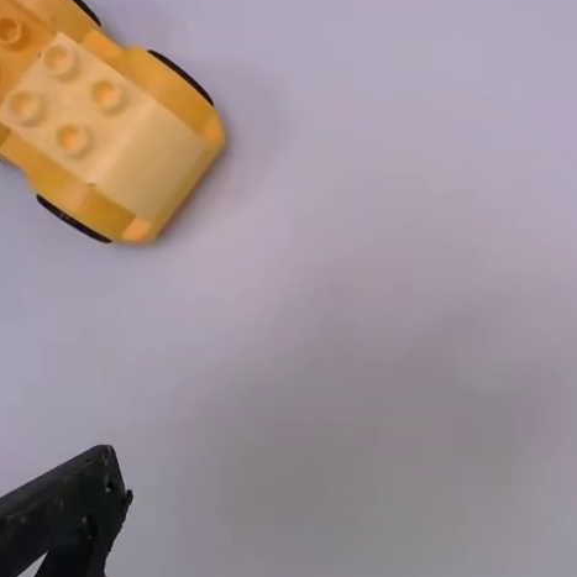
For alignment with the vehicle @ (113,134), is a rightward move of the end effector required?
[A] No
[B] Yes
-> A
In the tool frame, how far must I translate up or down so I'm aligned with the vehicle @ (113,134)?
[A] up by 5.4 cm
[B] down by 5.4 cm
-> A
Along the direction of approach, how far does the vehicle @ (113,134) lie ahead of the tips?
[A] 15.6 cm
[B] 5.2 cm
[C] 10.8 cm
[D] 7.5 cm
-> D
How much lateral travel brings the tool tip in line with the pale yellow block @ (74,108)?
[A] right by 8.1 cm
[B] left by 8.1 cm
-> B
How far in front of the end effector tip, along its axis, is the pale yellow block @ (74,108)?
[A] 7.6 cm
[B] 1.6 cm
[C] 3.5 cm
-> A
